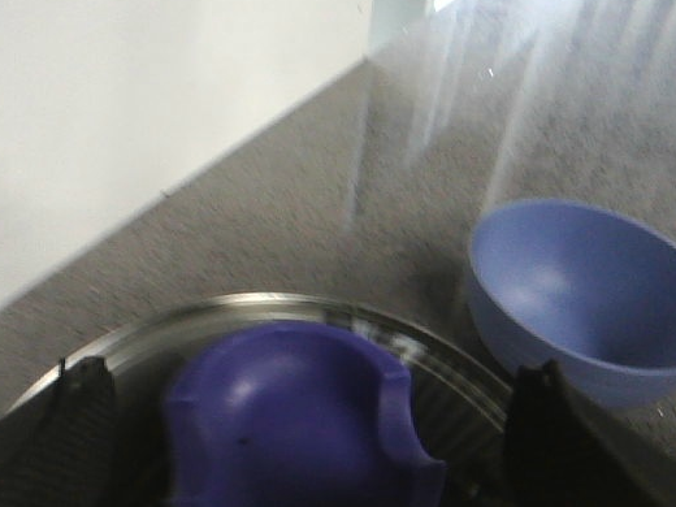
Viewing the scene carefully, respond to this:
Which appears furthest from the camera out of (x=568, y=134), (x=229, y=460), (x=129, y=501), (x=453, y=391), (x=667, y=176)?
(x=568, y=134)

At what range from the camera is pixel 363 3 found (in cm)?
68.4

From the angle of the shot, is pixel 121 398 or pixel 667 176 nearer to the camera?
pixel 121 398

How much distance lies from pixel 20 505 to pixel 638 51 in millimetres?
942

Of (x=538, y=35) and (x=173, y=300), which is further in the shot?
(x=538, y=35)

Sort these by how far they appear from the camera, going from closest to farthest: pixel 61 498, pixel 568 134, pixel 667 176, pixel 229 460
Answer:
pixel 61 498, pixel 229 460, pixel 667 176, pixel 568 134

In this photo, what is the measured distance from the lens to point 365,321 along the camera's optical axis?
0.222 metres

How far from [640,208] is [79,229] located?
1.518 ft

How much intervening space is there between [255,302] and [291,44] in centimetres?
41.4

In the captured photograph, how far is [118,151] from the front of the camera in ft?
1.415

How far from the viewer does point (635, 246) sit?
1.404 feet

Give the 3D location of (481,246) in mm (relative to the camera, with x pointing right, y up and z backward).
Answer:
(93, 5, -420)

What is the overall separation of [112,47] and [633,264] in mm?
362

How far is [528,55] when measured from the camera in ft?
2.664

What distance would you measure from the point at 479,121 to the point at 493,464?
0.515m

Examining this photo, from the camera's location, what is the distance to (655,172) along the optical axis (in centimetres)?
62.5

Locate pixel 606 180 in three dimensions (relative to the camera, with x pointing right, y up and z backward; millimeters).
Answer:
(249, 69, -606)

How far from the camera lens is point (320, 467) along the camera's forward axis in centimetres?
14.4

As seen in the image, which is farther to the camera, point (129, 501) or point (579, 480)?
point (129, 501)

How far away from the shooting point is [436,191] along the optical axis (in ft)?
1.834

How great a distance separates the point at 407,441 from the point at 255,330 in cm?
4.5

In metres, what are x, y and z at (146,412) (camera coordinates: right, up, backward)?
(-0.058, -0.048, -0.194)

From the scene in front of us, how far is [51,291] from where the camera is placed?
0.414 meters
